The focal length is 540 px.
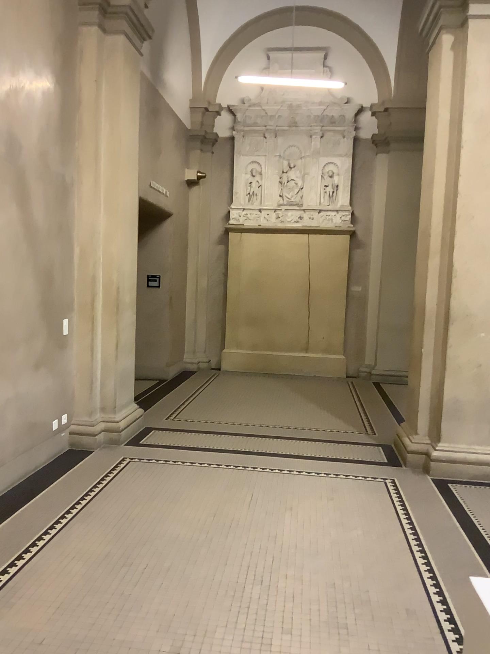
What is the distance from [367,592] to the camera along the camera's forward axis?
288 cm

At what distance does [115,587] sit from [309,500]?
168 cm

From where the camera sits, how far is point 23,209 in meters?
4.14

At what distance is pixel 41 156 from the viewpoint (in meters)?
4.47

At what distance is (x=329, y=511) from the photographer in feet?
12.8

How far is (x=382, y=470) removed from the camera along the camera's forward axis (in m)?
4.73

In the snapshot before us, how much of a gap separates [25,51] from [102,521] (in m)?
3.44

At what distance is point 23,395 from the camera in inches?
168

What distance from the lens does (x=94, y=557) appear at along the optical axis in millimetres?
3133

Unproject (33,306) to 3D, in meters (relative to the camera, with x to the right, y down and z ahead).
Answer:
(-1.71, -0.11, 4.41)

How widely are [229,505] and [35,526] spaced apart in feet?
4.28

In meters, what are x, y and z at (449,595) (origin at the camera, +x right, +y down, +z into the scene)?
(1.06, 1.43, 2.82)

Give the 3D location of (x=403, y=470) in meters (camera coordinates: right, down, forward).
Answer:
(1.39, 1.31, 4.75)

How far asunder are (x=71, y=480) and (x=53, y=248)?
6.70 feet

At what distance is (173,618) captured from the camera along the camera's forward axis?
2600 millimetres

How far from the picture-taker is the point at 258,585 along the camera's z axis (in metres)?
2.91
